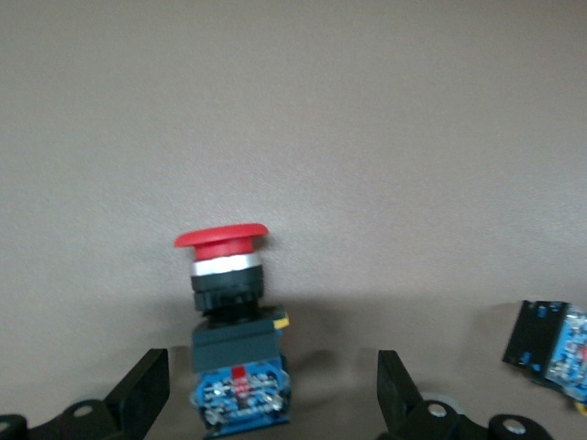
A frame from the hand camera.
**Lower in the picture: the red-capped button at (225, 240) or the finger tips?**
The finger tips

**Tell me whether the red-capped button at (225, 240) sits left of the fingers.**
Yes

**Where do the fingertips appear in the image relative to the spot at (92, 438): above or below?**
Above

